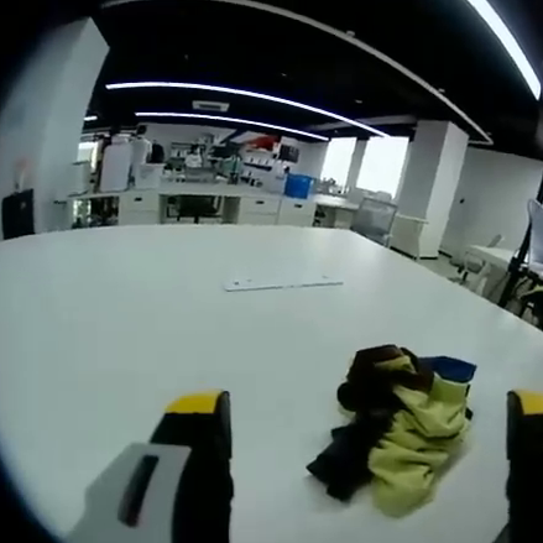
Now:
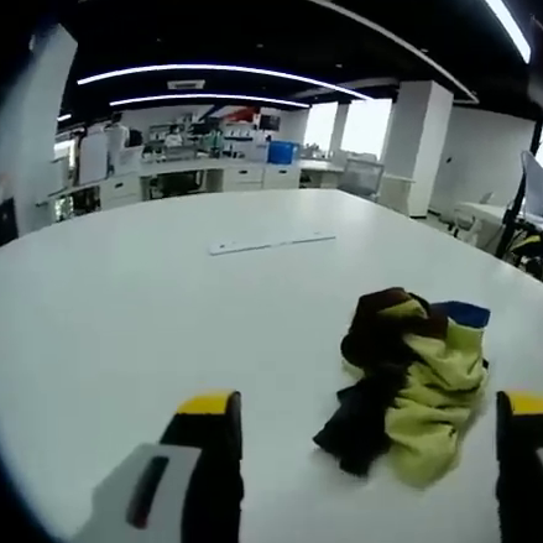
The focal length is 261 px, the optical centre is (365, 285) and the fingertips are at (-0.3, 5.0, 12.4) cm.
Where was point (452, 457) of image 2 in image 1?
[426, 493]
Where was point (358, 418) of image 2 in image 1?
[345, 453]
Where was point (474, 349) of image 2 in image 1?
[456, 401]
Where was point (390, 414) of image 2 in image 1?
[374, 453]
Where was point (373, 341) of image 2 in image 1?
[366, 390]
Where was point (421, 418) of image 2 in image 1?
[400, 458]
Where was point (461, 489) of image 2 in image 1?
[435, 520]
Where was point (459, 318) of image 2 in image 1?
[445, 373]
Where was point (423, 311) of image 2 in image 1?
[412, 366]
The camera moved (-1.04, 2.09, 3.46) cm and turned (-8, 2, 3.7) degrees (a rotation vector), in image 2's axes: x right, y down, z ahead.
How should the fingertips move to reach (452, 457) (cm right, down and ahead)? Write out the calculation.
Same point in image 1: (426, 493)
Lens distortion: too large to triangulate
Estimated depth ≈ 18.0 cm
Right of the camera ≈ 7.4 cm
Down from the camera ≈ 14.8 cm
From the fingertips = (right, down, depth) - fingertips = (7.4, 14.8, 18.0) - (-0.3, 5.0, 12.4) = (7.7, 9.8, 5.6) cm
Would closing now pinch that exact spot? no
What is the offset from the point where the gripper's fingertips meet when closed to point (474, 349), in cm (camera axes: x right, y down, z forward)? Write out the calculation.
Same point in image 1: (456, 401)
Lens distortion: too large to triangulate
Estimated depth ≈ 24.2 cm
Right of the camera ≈ 11.0 cm
Down from the camera ≈ 6.5 cm
From the fingertips = (right, down, depth) - fingertips = (11.0, 6.5, 24.2) - (-0.3, 5.0, 12.4) = (11.3, 1.5, 11.8) cm
Would closing now pinch that exact spot? no
